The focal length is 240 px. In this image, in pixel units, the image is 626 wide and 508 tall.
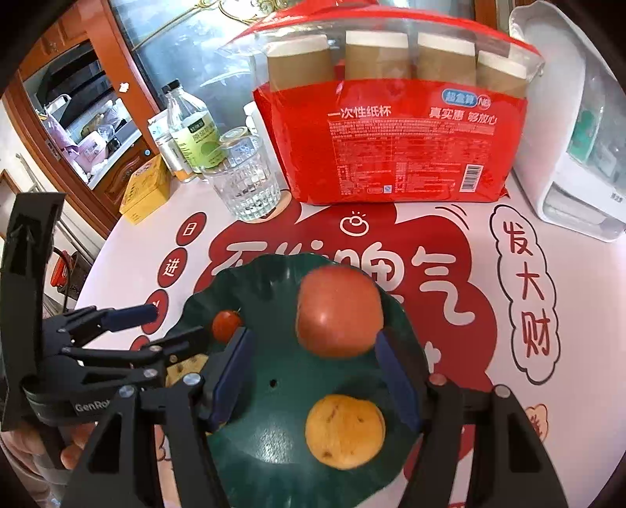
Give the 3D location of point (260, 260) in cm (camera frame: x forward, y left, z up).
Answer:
(22.7, 5.1, 0.9)

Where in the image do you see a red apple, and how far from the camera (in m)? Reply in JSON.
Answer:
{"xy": [339, 311], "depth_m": 0.149}

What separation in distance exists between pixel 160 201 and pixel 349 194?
35.7cm

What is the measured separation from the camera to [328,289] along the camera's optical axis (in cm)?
15.6

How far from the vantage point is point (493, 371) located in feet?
0.499

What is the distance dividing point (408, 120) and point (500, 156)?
118 mm

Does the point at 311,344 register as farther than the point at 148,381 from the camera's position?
Yes

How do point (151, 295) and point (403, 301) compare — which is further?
point (151, 295)

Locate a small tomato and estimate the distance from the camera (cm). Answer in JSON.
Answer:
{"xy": [226, 324], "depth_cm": 19.9}

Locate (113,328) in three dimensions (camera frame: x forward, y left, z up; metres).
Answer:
(0.144, 0.169, -0.050)

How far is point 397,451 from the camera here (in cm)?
12.4

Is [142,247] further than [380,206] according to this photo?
Yes

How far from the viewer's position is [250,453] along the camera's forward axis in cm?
15.4

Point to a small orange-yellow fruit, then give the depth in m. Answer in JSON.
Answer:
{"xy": [344, 430], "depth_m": 0.117}

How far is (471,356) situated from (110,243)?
63.4 cm

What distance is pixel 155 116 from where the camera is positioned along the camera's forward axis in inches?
13.39

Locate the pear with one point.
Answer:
(187, 367)

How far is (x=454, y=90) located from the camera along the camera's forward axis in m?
0.132

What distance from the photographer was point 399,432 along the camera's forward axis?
0.434 feet

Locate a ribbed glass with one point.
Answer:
(246, 188)

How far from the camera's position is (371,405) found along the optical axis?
13.4 centimetres

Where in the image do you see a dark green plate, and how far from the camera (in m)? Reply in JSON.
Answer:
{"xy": [265, 430], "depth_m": 0.163}

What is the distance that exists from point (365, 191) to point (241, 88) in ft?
0.967
